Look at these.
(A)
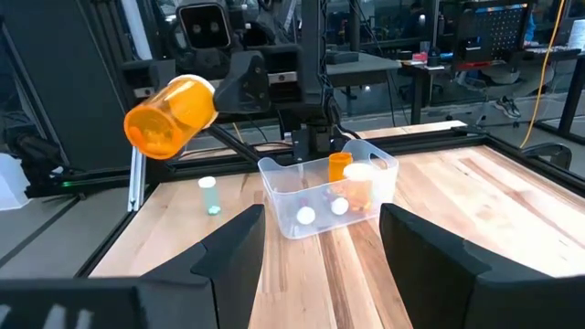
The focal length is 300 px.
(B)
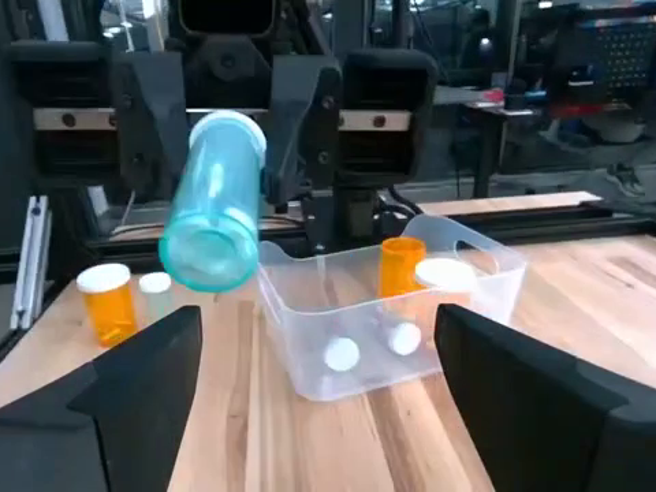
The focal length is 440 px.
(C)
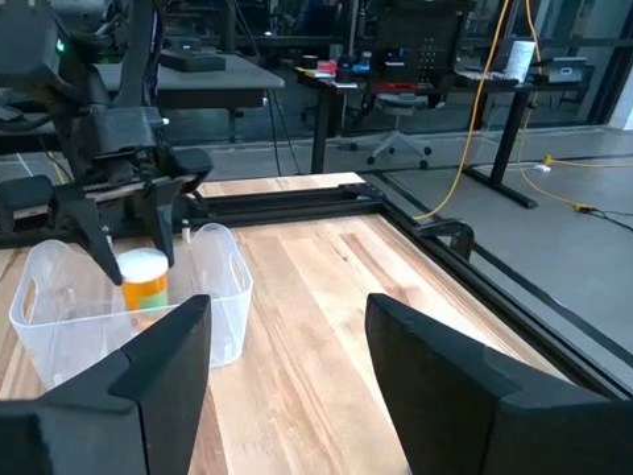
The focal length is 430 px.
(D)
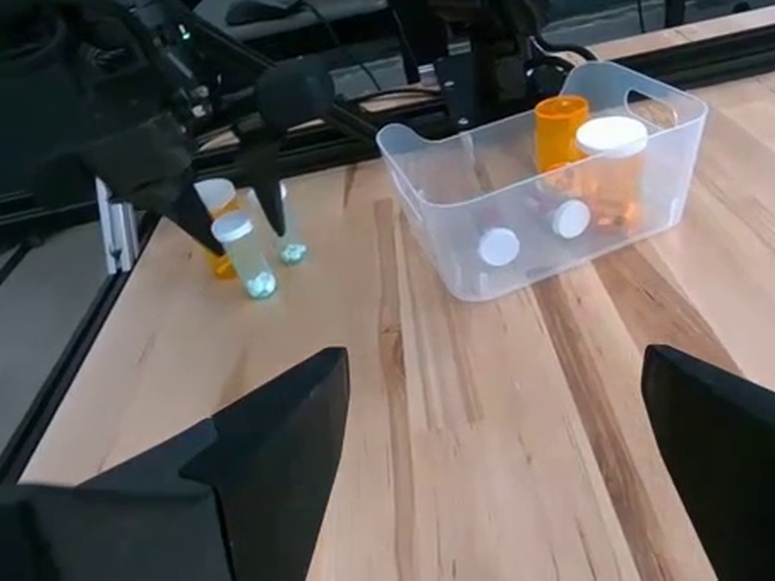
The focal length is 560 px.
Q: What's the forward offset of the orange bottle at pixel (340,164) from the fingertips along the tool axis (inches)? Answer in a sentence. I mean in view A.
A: I'd say 14.2 inches.
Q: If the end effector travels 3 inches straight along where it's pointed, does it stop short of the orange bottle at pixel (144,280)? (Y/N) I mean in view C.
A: Y
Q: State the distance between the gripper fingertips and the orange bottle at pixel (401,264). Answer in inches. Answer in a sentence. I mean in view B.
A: It's 11.5 inches.
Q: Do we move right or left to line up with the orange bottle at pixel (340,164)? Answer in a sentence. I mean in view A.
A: It's right for the orange bottle at pixel (340,164).
